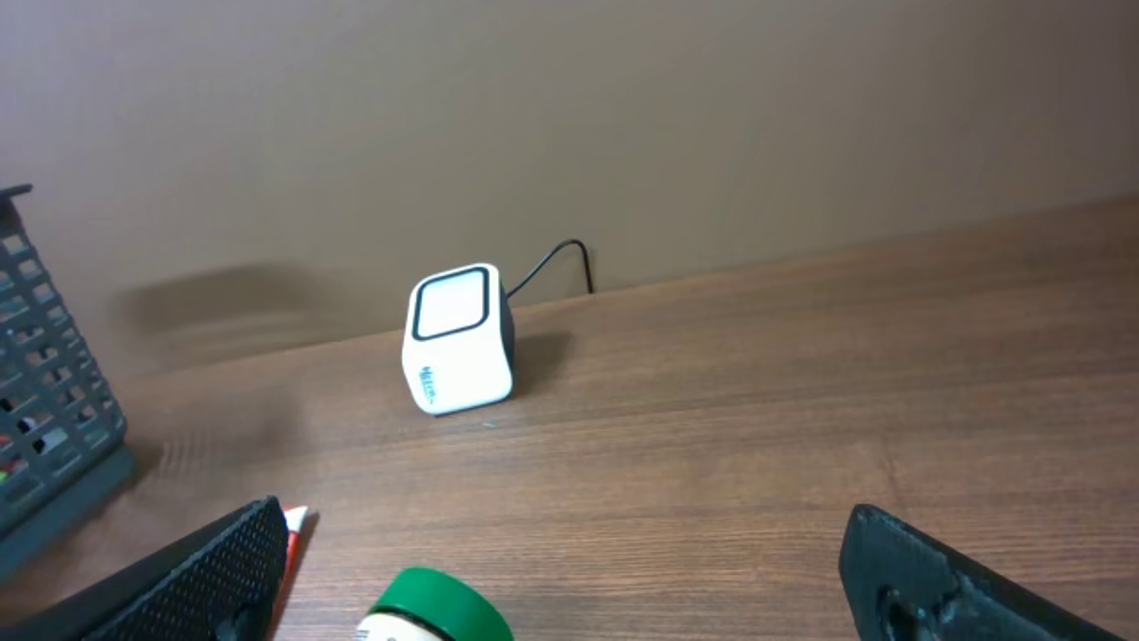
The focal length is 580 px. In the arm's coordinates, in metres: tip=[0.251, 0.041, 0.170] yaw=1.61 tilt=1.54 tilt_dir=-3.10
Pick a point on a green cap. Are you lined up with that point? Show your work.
Green cap: pixel (429, 595)
Where the gripper would land if lowered vertically: below the image
Offset right in the image ≈ -0.091 m
Offset up in the image ≈ 0.097 m
Image right, in the arm's axes = (cos(yaw), sin(yaw)) = (cos(1.61), sin(1.61)) = (-0.039, 0.999)
Image up, in the arm's axes = (-sin(yaw), cos(yaw)) = (-0.999, -0.039)
Move = offset right · image right + offset up · image up = -0.091 · (-0.039, 0.999) + 0.097 · (-0.999, -0.039) = (-0.093, -0.095) m
Goal = tip + move = (0.251, 0.041) + (-0.093, -0.095) = (0.158, -0.054) m
Distance to move = √((-0.093)² + (-0.095)²) = 0.133 m
Lined up (within 0.02 m)? 0.133 ≥ 0.02, so no
